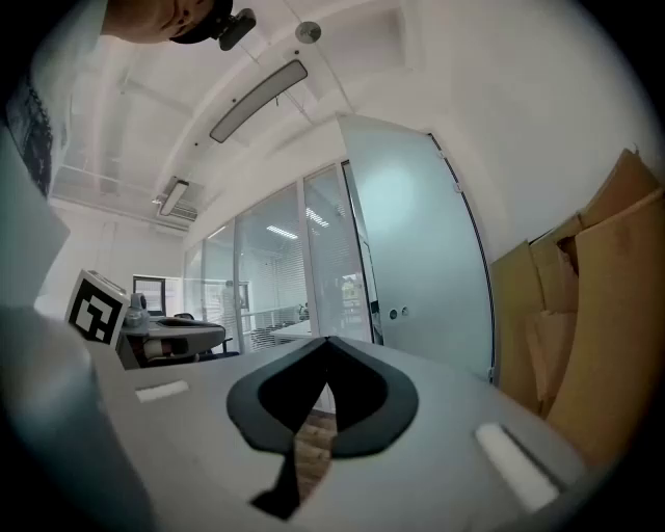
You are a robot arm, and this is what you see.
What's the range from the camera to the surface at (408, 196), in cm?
75.1

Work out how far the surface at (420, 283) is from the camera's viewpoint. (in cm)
66.1

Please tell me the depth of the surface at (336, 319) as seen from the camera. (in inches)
45.9

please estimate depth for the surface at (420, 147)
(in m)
0.903

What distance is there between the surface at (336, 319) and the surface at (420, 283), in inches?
28.2

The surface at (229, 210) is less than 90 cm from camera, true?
No

